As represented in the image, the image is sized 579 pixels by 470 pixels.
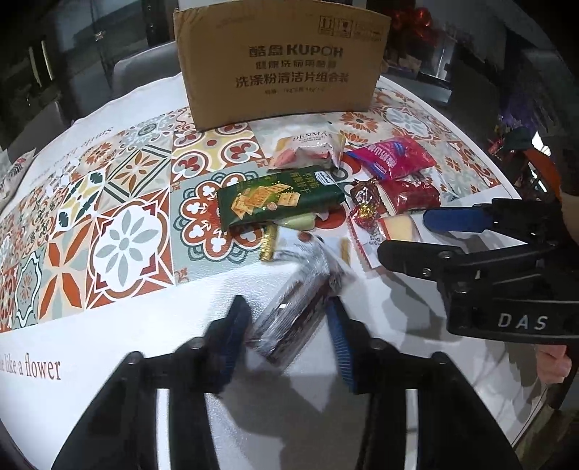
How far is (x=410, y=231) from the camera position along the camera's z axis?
0.14 m

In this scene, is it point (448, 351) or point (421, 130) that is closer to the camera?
point (448, 351)

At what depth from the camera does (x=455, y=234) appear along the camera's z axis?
0.515ft

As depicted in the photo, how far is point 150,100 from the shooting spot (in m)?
0.31

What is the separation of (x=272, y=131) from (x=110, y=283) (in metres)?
0.21

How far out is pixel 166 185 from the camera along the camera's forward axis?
177 mm

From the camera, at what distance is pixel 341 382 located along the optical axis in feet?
0.34

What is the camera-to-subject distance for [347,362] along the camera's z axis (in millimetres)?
78

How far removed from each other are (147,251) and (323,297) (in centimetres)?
12.9

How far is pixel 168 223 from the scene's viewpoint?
15.5 centimetres

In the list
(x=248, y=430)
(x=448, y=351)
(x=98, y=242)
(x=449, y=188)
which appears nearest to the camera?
(x=248, y=430)

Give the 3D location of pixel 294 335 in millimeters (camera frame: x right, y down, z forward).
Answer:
(4, 48, 112)

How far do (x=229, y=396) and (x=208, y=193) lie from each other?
0.484 ft

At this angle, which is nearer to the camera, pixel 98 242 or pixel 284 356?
pixel 284 356

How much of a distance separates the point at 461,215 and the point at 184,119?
326 millimetres

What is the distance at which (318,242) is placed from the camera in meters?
0.14

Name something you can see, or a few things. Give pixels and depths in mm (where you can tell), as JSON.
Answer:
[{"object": "cardboard box", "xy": [280, 62], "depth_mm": 170}, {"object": "patterned tile cloth", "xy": [119, 217], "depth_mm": 158}, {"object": "dark clear-wrapped bar", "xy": [299, 311]}]

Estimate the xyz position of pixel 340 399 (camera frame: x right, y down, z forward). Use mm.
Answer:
(30, 85, 100)
